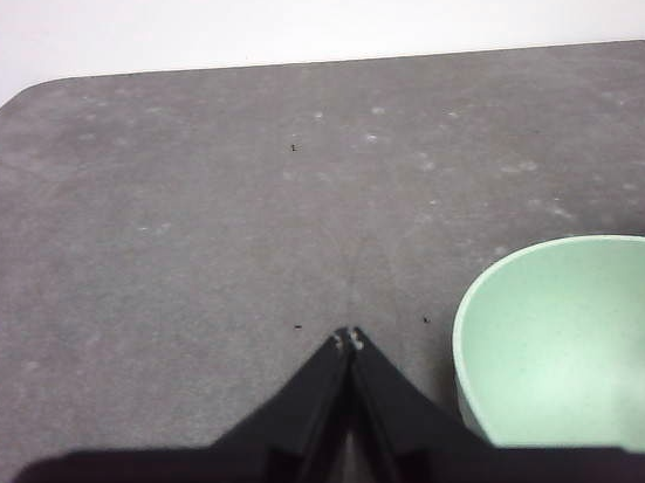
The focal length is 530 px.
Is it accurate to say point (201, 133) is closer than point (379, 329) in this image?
No

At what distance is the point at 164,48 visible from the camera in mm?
758

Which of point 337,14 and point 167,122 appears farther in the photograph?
point 337,14

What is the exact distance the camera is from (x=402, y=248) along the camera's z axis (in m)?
0.374

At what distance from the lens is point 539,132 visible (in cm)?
52.5

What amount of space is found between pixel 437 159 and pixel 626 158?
168mm

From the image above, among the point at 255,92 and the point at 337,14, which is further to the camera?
the point at 337,14

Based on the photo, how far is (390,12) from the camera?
29.42 inches

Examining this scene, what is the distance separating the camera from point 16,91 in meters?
0.778

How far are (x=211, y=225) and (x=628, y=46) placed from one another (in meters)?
0.682

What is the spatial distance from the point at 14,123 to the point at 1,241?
0.907 ft

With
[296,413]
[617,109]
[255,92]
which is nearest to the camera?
[296,413]

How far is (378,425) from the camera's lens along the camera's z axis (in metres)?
0.085

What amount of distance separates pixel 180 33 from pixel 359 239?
0.512 m

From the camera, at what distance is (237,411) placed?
0.269 metres

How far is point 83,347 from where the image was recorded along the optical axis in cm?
31.5

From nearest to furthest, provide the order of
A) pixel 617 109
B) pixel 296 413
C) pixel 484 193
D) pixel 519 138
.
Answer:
1. pixel 296 413
2. pixel 484 193
3. pixel 519 138
4. pixel 617 109

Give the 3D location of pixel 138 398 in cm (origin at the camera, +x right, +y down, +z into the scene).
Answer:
(-9.4, 8.1, 28.1)

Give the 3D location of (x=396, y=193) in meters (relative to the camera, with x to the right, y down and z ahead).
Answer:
(0.062, -0.040, 0.440)

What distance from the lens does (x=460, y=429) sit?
0.083 meters

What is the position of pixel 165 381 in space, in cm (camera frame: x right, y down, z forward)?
(-8.3, 7.5, 28.9)

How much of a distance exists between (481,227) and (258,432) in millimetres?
334

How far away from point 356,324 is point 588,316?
12.5cm
